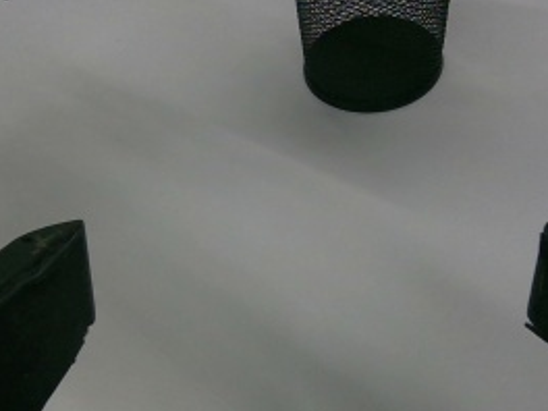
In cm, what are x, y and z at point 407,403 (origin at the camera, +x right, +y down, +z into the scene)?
(5.1, 7.6, 17.2)

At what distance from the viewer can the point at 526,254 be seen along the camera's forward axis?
19.6 cm

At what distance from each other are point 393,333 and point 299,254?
0.182 ft

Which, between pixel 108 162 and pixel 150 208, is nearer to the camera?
pixel 150 208

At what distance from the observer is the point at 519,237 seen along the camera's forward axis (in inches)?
7.90

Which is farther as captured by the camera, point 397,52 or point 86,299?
point 397,52

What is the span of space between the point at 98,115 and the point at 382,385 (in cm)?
24.2

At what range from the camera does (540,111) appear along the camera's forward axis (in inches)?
9.32

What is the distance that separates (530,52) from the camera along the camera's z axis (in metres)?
0.262

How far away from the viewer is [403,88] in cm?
24.9

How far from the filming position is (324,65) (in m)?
0.246

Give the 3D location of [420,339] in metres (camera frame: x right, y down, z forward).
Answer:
(0.060, 0.055, 0.184)

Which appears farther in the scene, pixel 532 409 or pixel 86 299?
pixel 532 409

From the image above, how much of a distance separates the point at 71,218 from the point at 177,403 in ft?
0.411

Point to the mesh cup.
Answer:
[370, 21]

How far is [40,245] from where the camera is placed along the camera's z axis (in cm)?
7.4

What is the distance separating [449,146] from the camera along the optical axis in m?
0.235

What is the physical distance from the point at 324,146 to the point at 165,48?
157 millimetres
